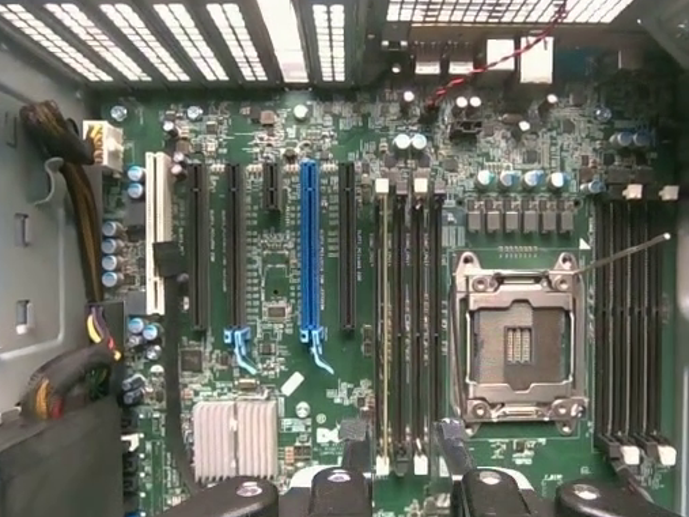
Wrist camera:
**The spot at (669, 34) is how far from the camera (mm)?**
241

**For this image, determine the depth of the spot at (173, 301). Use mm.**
288

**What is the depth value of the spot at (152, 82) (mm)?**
292

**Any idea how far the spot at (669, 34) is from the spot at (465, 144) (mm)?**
107

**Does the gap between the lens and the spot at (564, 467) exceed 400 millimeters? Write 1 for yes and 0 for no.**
0

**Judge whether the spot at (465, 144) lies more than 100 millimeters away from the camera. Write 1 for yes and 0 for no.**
1

